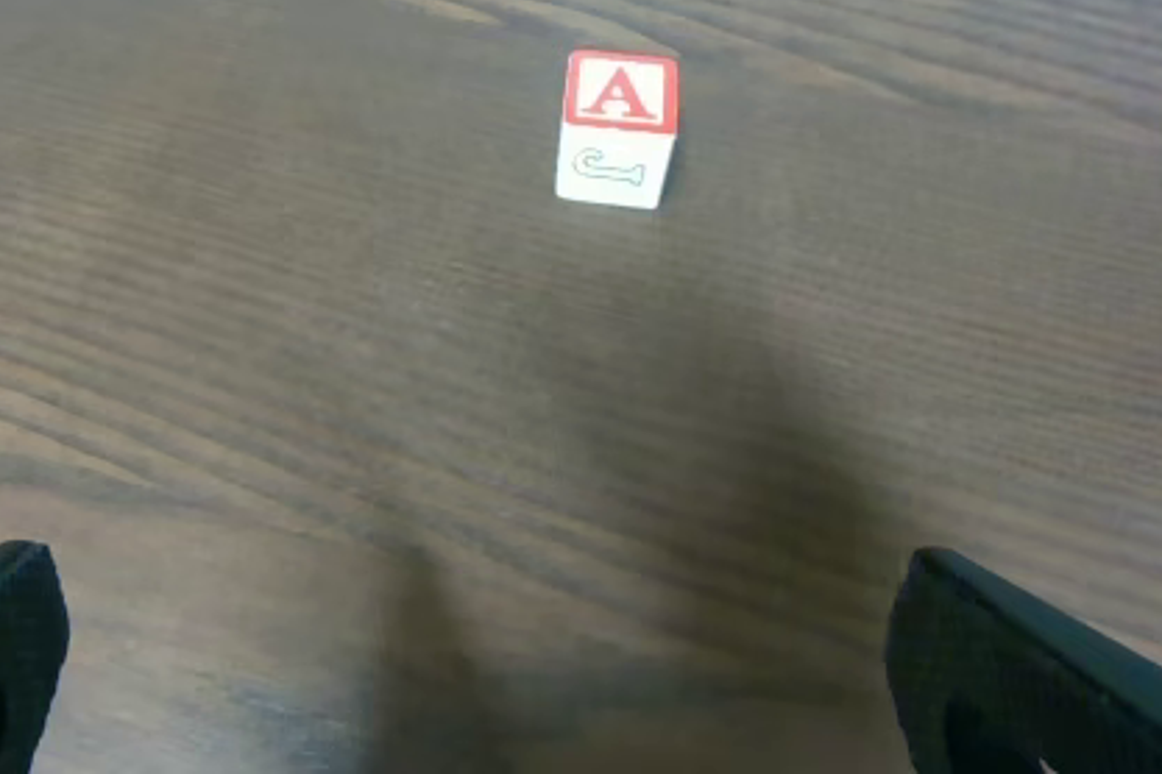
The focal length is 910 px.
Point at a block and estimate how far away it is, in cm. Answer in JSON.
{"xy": [620, 104], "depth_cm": 24.0}
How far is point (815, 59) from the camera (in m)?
0.29
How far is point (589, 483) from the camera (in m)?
0.21
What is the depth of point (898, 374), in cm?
22.8
